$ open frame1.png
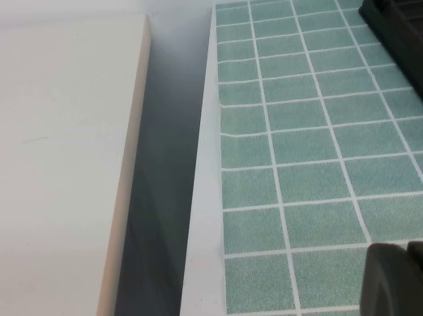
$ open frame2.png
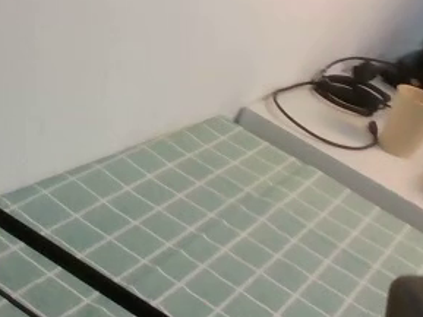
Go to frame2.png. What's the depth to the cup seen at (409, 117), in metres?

1.185 m.

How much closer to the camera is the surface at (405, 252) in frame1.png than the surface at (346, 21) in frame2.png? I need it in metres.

1.180 m.

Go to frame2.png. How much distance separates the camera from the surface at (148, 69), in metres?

0.897 m.

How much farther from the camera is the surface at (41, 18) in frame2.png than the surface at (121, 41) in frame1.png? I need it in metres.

0.119 m.

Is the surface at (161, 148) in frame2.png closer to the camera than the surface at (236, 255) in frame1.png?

Nope.

